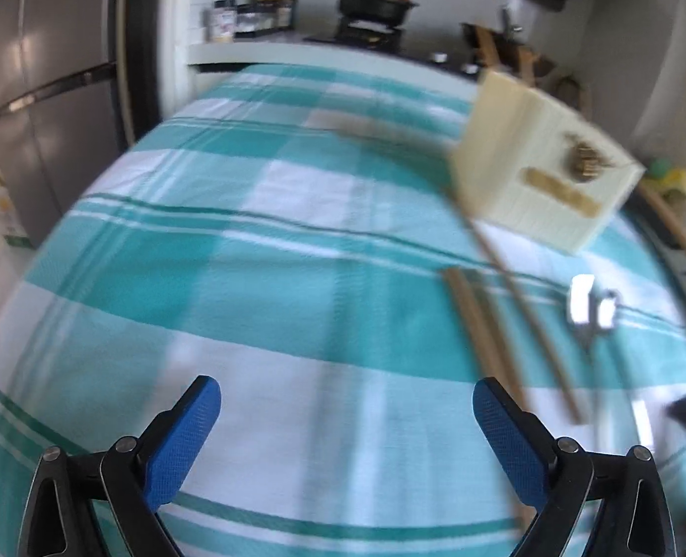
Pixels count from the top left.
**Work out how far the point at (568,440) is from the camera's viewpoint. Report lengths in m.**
0.060 metres.

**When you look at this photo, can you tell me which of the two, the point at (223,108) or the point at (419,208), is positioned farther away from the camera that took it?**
The point at (223,108).

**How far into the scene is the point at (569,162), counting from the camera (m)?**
0.188 metres.

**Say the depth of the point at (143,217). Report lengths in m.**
0.187 metres.

